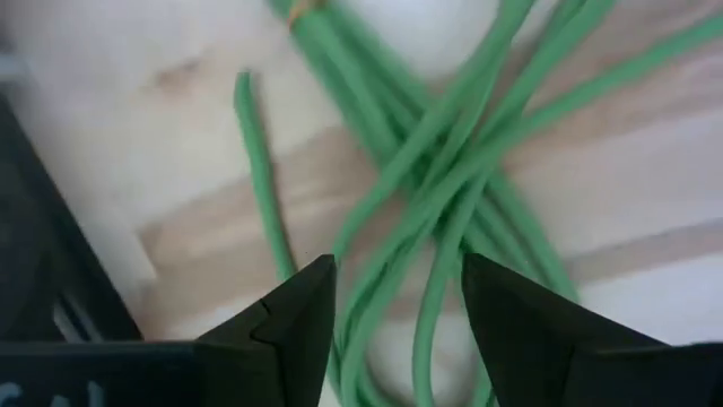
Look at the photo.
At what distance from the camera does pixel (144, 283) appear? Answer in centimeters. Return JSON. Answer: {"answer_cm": 20.5}
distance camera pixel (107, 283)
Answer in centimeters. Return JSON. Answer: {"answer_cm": 20.8}
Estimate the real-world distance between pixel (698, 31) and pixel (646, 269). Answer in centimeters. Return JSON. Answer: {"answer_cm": 9.4}
